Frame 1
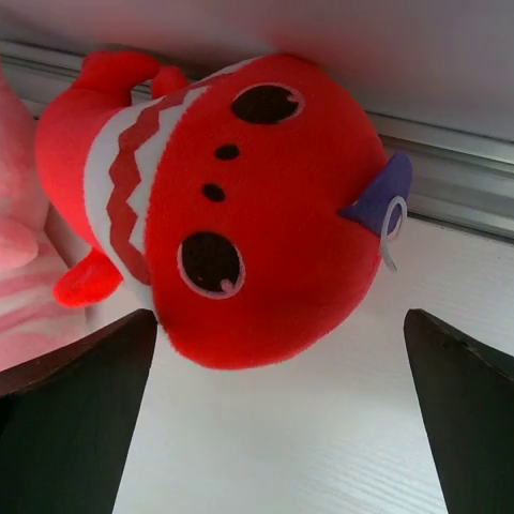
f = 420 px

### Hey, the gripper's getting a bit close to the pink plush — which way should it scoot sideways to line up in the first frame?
left

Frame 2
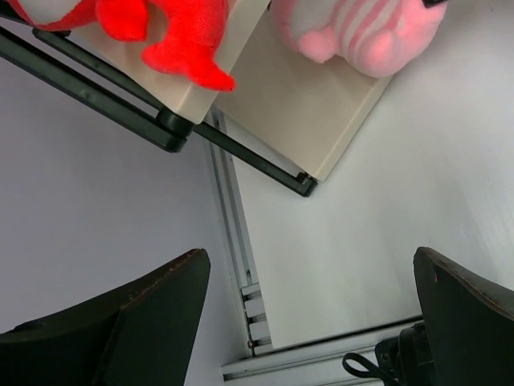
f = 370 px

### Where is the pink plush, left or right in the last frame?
right

